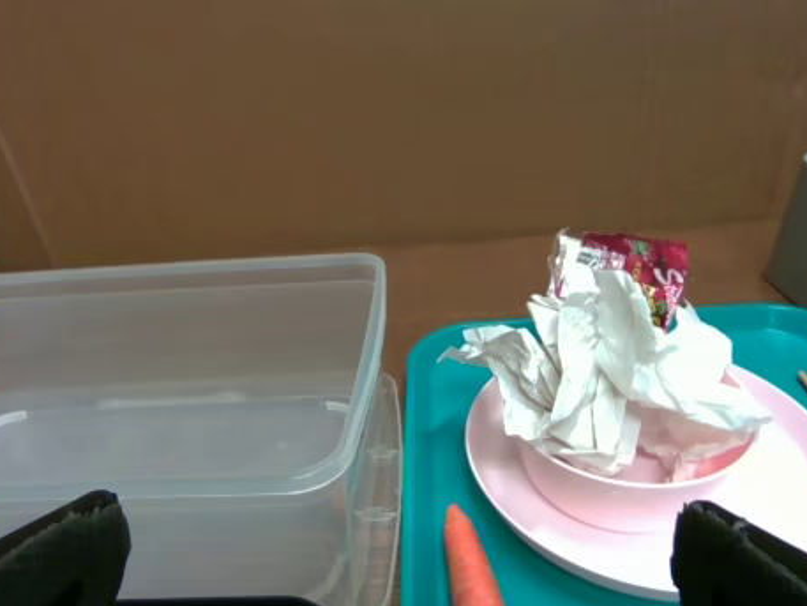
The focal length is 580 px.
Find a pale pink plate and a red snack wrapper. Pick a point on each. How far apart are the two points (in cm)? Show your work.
Pale pink plate: pixel (783, 492), depth ≈ 27.8 cm
Red snack wrapper: pixel (650, 257), depth ≈ 29.8 cm
Difference in the image plane ≈ 13.0 cm
Depth difference = 29.8 - 27.8 = 2.0 cm
Total distance = √(difference in the image plane² + depth difference²) = √(13.0² + 2.0²) = 13.2 cm
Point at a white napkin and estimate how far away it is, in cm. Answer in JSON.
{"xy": [615, 387], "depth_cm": 25.6}
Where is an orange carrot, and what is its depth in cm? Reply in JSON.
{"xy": [477, 599], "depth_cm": 23.4}
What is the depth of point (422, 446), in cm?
33.5
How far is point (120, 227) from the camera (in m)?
0.606
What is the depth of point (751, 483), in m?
0.287
